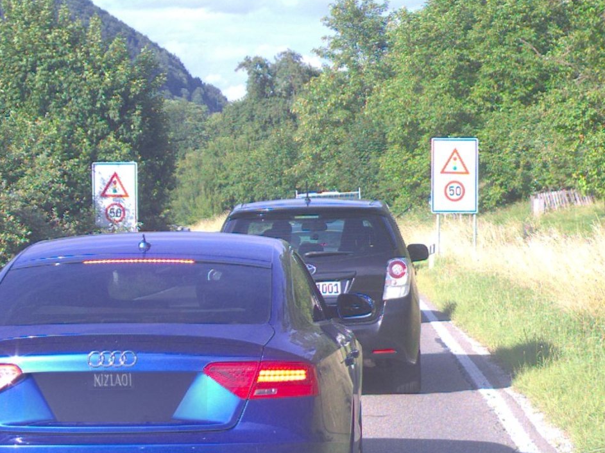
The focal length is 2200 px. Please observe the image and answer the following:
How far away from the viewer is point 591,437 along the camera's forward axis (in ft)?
46.2

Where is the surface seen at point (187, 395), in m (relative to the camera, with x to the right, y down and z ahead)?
(-0.44, 0.65, 8.50)

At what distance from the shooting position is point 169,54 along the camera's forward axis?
6988 centimetres

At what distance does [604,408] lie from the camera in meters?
15.4

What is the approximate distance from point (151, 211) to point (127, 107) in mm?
6125

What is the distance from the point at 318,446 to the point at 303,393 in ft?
0.71

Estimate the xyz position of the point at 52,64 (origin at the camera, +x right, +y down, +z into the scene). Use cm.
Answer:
(-765, -494, 6765)

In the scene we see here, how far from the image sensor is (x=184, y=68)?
69651 millimetres

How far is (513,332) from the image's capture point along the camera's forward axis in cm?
2483

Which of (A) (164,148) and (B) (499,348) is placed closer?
(B) (499,348)

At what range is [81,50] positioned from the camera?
222 ft

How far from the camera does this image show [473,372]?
20.3m

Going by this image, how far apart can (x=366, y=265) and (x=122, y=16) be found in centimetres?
5231

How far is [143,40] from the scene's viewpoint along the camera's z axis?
68618 mm

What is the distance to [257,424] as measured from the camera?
839 cm

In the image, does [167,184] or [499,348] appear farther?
[167,184]

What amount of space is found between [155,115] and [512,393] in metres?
50.6

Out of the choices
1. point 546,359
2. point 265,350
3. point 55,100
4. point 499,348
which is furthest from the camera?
point 55,100

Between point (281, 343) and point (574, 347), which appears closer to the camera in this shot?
point (281, 343)

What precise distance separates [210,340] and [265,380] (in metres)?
0.26

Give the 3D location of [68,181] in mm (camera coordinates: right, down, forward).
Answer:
(-6283, -1192, 59310)

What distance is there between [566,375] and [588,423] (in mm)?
3342

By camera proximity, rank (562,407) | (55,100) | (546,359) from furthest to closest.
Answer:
(55,100)
(546,359)
(562,407)
